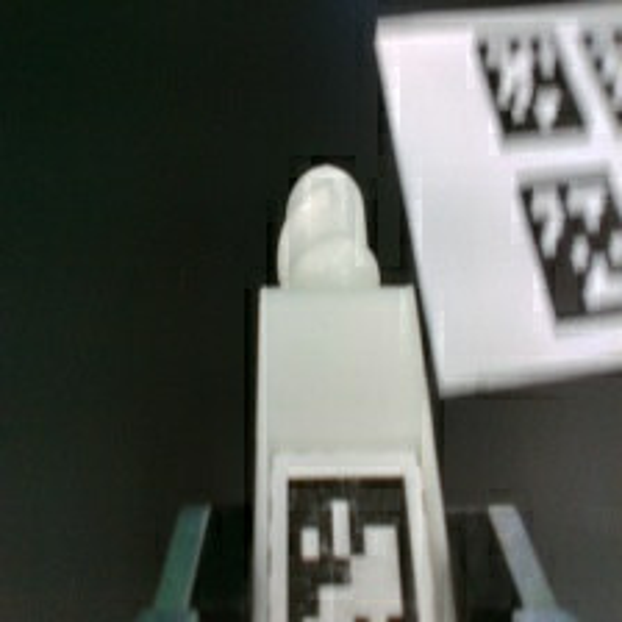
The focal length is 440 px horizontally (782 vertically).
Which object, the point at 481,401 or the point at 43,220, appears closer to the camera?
the point at 481,401

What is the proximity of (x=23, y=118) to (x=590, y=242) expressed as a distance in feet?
0.89

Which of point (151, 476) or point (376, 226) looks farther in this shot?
point (376, 226)

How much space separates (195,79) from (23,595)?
0.15m

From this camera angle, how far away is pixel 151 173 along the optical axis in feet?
0.68

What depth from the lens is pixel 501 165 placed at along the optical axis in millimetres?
212

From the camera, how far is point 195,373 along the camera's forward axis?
0.17m

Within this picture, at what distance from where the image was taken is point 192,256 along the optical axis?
0.19m

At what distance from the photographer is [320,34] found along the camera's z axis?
0.798 ft

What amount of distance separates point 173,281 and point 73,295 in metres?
0.04

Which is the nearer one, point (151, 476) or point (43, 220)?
point (151, 476)

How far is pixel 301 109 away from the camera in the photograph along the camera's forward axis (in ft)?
0.73

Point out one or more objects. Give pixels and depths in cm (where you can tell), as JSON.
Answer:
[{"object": "marker board", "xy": [528, 195], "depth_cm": 20.6}, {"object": "white leg block", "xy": [345, 362]}]

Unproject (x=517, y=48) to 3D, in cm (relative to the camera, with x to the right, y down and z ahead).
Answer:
(11.0, -7.9, 24.0)

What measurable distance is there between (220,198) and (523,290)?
136 mm

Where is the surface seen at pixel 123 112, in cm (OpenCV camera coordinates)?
(-9.6, -5.4, 22.0)

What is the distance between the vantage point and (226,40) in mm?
240

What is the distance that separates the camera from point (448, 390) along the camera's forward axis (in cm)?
17.3
